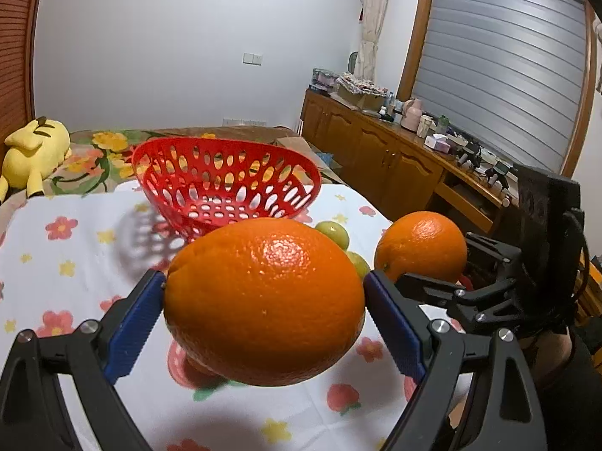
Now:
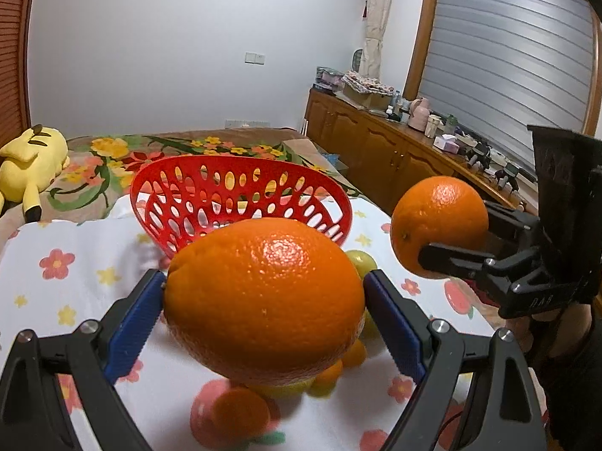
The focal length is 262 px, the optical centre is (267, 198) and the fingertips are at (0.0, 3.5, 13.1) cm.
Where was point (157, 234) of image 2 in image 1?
[152, 199]
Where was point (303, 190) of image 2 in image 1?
[282, 169]
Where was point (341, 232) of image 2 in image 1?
[310, 200]
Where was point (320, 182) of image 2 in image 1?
[298, 161]
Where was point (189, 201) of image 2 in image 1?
[181, 176]
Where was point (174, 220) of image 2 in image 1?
[167, 190]
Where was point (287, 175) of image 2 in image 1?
[269, 156]
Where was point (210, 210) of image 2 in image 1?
[200, 186]
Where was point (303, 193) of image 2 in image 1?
[282, 171]
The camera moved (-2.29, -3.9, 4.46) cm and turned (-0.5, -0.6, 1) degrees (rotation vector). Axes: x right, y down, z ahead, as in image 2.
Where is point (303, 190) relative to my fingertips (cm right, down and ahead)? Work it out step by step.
Same point in image 1: (282, 169)
Lens distortion: small
Without the rotation = (282, 169) rotated by (0.5, 0.6, -1) degrees = (284, 166)
Disparity in y = 166 - 190 = -24 px
Pixels from centre = 166 - 198 = -32 px
Depth = (focal length * move down - pixels from centre * move ahead) / disparity = (262 * (-3.9) - (-32) * 4.46) / (-24) = (-1021.8 - (-142.72)) / (-24) = -879.08 / (-24) = 36.6 cm
Right of the camera = (x - centre x) * depth / focal length = (303 - 267) * 36.6 / 262 = 5.0 cm
Down from the camera = (y - centre y) * depth / focal length = (190 - 198) * 36.6 / 262 = -1.1 cm
From the fingertips = (right, down, depth) - fingertips = (5.0, -1.1, 36.6) - (0.0, 3.5, 13.1) = (5.0, -4.6, 23.5) cm
Would the fingertips close on that exact spot? no
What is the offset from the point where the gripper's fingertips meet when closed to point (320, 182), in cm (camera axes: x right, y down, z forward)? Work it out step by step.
Same point in image 1: (298, 161)
Lens distortion: small
Without the rotation = (298, 161) rotated by (0.5, 0.6, -1) degrees = (300, 158)
Disparity in y = 158 - 182 = -24 px
Pixels from centre = 158 - 198 = -40 px
Depth = (focal length * move down - pixels from centre * move ahead) / disparity = (262 * (-3.9) - (-40) * 4.46) / (-24) = (-1021.8 - (-178.4)) / (-24) = -843.4 / (-24) = 35.1 cm
Right of the camera ≈ 7.3 cm
Down from the camera ≈ -2.3 cm
From the fingertips = (right, down, depth) - fingertips = (7.3, -2.3, 35.1) - (0.0, 3.5, 13.1) = (7.3, -5.8, 22.0) cm
Would the fingertips close on that exact spot? no
